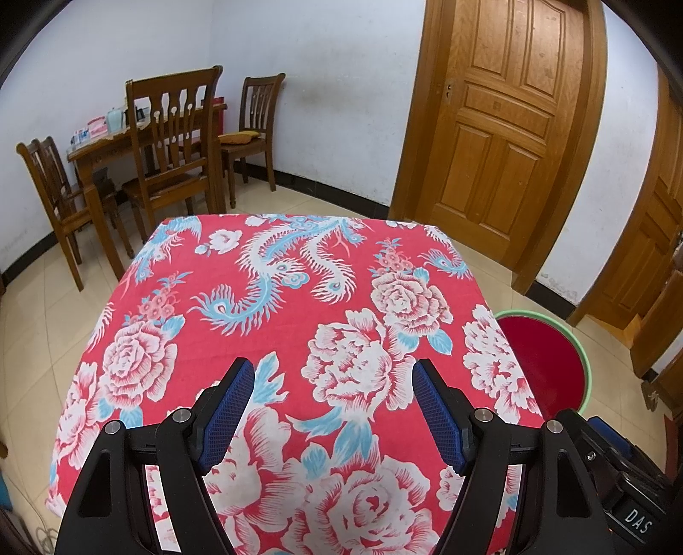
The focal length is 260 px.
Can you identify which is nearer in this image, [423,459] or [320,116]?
[423,459]

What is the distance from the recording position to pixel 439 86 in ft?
3.519

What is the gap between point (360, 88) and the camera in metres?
1.214

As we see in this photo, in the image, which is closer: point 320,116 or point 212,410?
point 212,410

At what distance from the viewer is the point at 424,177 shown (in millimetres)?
1518

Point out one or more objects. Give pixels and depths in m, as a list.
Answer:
- panelled door (504,128): 1.045 m
- red floral cloth (299,308): 0.322 m

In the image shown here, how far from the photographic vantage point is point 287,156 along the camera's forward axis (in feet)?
5.838

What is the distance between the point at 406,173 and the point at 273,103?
1.043m

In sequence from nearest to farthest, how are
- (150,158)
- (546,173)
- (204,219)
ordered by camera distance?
(204,219), (546,173), (150,158)

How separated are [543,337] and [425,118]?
1298 millimetres

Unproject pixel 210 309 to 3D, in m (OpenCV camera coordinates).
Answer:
(-0.157, 0.022, 0.304)

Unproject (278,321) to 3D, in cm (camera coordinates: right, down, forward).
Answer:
(-6.8, 3.4, 30.4)

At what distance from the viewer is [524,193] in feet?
3.856

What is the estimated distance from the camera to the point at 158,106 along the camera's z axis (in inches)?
24.92

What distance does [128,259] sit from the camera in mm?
1214

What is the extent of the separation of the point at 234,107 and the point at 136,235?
1299 mm

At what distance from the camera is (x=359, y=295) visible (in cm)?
35.1

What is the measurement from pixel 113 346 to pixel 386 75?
1.632m
